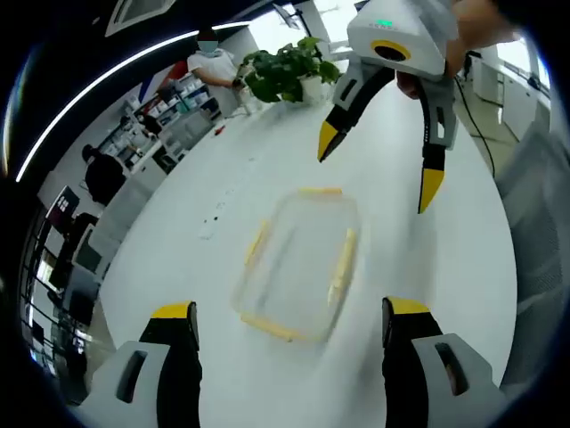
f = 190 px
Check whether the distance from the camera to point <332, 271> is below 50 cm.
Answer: Yes.
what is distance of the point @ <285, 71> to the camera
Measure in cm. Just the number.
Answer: 50.1
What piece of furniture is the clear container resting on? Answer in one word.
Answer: Table
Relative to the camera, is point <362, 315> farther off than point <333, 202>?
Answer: No.
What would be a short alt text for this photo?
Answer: Yellow-tipped grippers around a clear container
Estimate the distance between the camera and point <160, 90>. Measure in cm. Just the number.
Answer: 255.5
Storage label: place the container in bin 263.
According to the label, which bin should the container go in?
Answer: The container should go in bin 263.
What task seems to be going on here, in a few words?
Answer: Handling a container with grippers
